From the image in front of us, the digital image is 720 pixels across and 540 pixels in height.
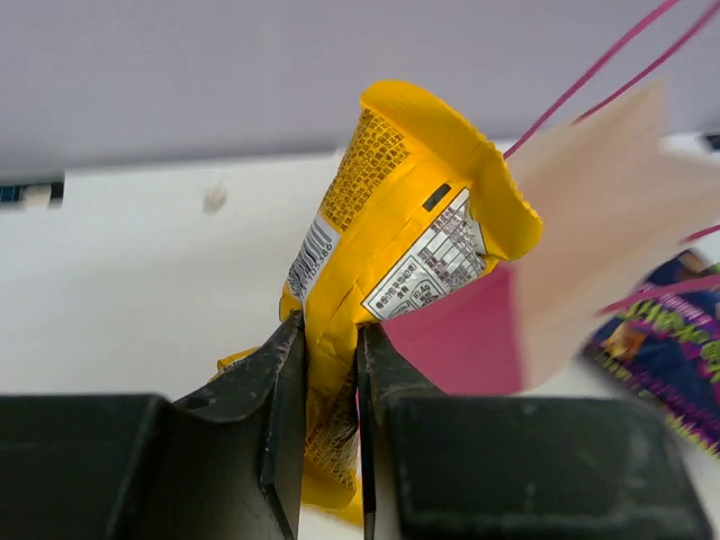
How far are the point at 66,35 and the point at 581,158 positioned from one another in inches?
15.44

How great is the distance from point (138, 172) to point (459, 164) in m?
0.464

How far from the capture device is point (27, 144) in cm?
43.4

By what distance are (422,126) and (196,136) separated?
1.395 feet

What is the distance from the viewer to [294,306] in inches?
5.33

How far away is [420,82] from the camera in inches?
19.03

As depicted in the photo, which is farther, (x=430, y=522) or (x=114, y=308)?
(x=114, y=308)

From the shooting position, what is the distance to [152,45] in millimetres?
374

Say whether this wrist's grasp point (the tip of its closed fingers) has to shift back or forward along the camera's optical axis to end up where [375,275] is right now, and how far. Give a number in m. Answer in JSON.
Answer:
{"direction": "back", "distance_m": 0.034}

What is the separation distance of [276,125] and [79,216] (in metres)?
0.228

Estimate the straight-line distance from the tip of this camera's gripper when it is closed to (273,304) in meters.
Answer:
0.307

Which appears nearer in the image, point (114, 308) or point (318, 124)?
point (114, 308)

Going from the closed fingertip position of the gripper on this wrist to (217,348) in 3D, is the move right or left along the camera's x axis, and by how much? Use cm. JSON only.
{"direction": "left", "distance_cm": 12.2}

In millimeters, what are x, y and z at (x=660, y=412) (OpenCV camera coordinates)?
(305, 136, 430)

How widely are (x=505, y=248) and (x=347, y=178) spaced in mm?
48

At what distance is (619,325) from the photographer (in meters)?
0.456

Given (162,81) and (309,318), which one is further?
(162,81)

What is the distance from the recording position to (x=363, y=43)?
16.62 inches

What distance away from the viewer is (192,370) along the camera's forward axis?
16.07 inches

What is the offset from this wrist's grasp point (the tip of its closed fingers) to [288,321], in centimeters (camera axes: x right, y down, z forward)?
(-1.3, -0.3, -2.0)

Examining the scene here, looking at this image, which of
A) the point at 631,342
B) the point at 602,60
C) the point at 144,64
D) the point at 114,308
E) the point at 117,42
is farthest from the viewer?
the point at 602,60

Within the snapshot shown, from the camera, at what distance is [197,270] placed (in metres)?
0.449

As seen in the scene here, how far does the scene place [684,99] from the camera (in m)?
0.602

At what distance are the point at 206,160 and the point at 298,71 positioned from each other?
0.154 meters

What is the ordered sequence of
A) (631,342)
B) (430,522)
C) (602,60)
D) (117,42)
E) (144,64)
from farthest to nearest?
(602,60) > (631,342) > (144,64) > (117,42) > (430,522)

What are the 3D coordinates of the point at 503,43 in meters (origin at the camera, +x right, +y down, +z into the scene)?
(0.157, -0.239, 0.453)

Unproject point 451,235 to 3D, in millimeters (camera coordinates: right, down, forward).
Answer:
(26, -10, 117)
